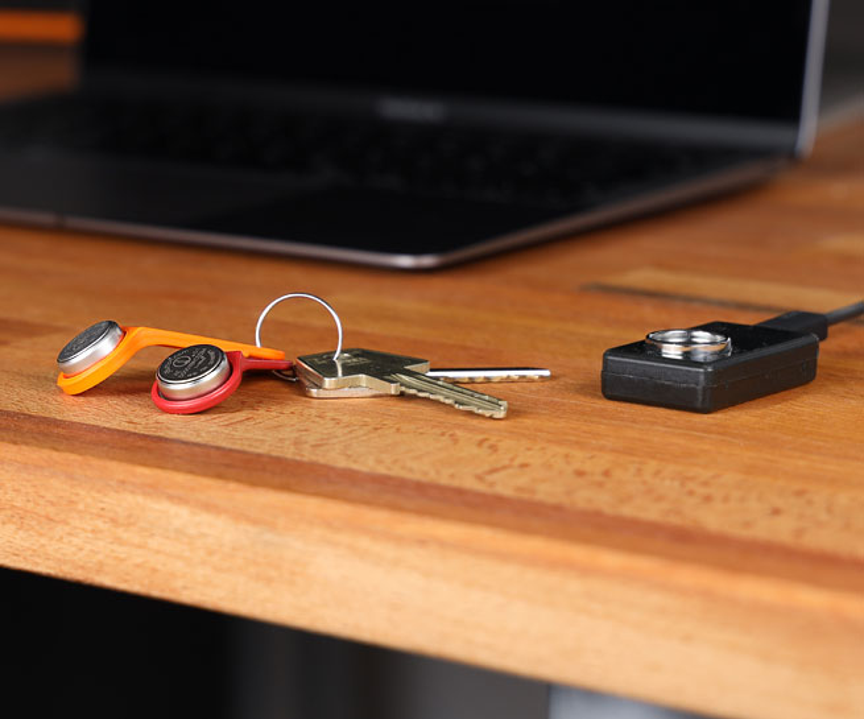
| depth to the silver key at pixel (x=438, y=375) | 46.5 cm |
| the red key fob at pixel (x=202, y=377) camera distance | 44.2 cm |
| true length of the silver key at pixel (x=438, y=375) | 5.5 cm |
